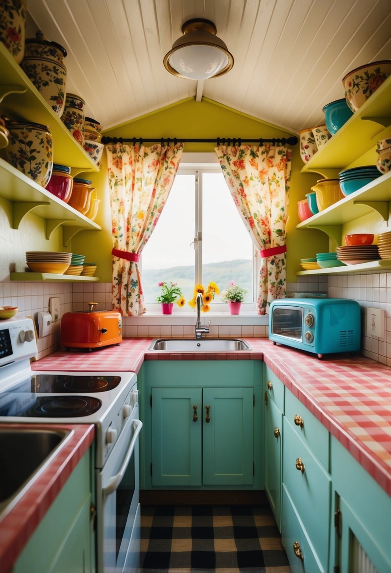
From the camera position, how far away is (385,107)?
1437mm

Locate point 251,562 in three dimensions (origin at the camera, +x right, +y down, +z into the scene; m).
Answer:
(0.26, 1.30, 1.72)

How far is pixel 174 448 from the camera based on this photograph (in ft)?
6.98

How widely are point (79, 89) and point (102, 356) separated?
155 cm

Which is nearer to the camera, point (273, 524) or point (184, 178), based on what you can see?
point (273, 524)

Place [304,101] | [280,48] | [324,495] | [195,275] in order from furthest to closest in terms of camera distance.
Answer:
1. [195,275]
2. [304,101]
3. [280,48]
4. [324,495]

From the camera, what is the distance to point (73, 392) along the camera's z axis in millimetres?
1316

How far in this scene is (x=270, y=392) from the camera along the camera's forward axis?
1.97m

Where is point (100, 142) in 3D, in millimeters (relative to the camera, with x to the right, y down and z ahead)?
(-627, -952, 2408)

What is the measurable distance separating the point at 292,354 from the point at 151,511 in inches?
47.9

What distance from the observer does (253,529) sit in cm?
195

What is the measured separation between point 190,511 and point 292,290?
5.26 ft

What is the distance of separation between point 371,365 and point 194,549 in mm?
1260

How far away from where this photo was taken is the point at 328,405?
1194mm

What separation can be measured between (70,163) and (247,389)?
1.68 meters

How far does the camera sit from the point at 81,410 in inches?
44.0

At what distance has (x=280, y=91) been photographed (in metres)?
2.29

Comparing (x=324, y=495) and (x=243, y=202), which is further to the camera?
(x=243, y=202)

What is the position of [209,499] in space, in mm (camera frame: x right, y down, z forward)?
(84, 1261, 2166)

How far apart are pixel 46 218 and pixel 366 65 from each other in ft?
5.82

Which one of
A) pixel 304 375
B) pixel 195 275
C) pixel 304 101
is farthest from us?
pixel 195 275

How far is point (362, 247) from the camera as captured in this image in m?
1.63

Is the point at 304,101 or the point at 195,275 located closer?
the point at 304,101
